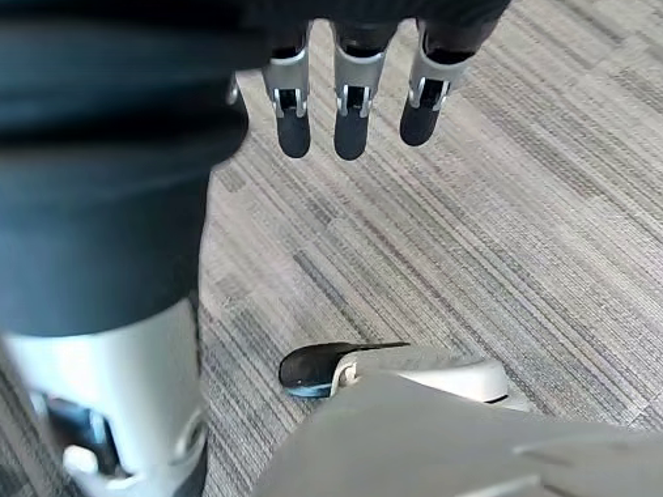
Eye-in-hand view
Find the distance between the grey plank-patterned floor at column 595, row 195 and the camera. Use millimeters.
560

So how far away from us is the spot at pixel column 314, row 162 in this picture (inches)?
24.7

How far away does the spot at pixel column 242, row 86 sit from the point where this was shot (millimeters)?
682

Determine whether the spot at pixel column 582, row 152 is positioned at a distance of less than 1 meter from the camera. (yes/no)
yes

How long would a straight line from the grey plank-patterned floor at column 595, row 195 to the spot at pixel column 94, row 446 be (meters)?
0.647

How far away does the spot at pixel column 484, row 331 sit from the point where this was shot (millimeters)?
522

